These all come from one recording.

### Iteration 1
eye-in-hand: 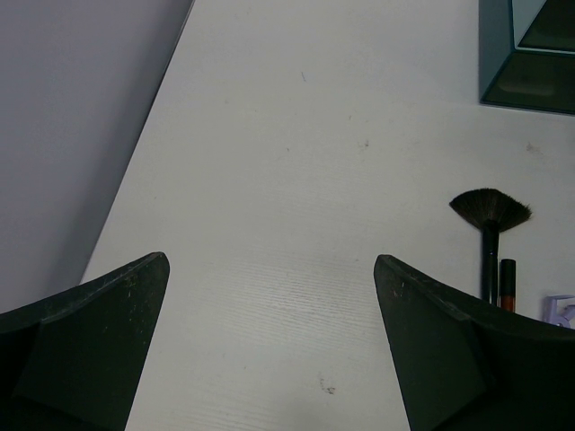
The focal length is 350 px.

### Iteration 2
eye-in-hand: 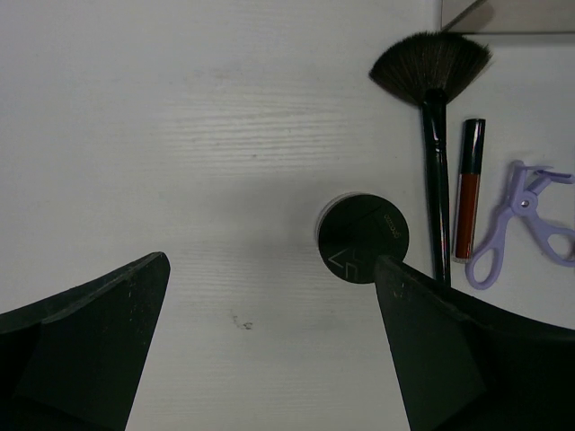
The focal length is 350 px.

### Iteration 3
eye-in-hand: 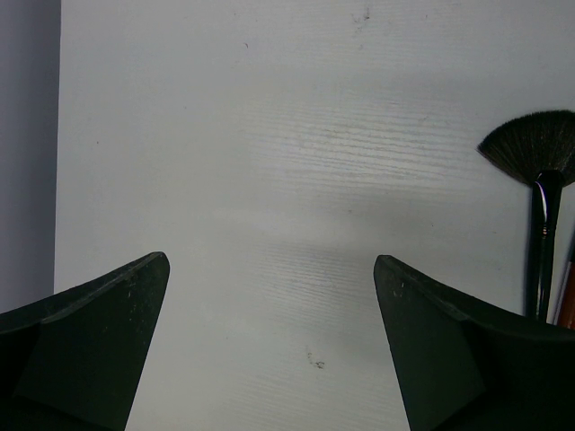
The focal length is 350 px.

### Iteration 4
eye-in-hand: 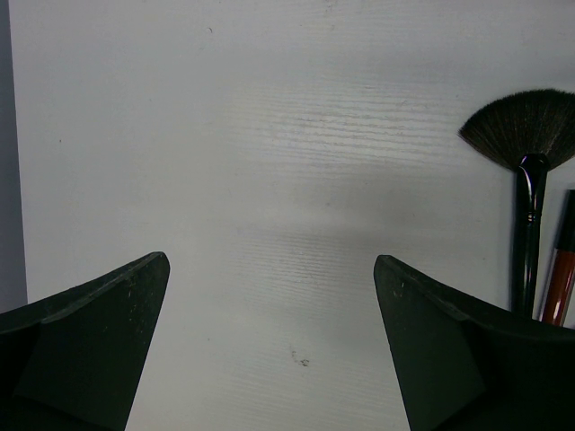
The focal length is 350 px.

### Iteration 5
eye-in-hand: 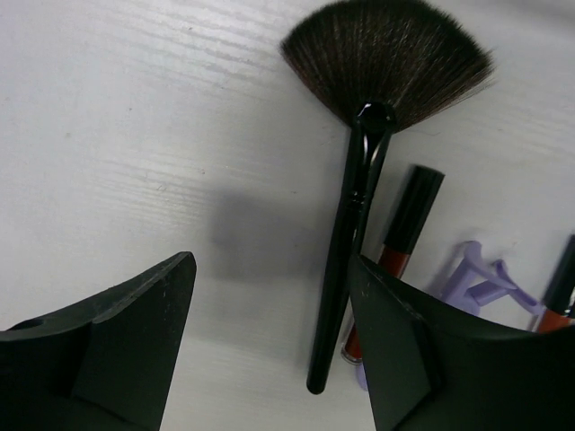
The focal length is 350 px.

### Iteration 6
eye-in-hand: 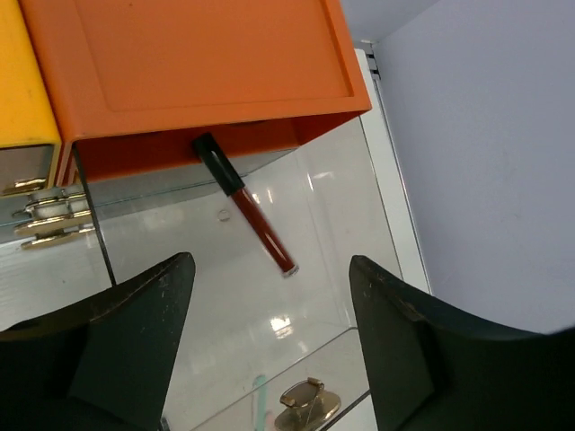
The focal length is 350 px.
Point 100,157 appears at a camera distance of 180 millimetres.
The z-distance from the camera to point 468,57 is 544 millimetres.
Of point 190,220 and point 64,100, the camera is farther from point 190,220.
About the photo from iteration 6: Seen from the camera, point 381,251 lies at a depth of 550 millimetres.
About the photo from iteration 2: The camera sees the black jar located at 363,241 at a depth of 235 millimetres.
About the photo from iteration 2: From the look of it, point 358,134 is 251 millimetres from the camera.
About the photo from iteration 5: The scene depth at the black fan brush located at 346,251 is 162 millimetres.
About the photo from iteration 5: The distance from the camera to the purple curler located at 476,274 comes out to 156 millimetres.
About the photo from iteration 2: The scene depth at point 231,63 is 243 millimetres.
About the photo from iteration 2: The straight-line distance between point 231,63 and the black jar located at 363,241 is 153 millimetres.
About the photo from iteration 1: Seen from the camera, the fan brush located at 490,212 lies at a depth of 374 millimetres.
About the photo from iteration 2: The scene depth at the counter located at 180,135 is 250 millimetres.
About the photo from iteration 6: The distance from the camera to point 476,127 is 561 millimetres.
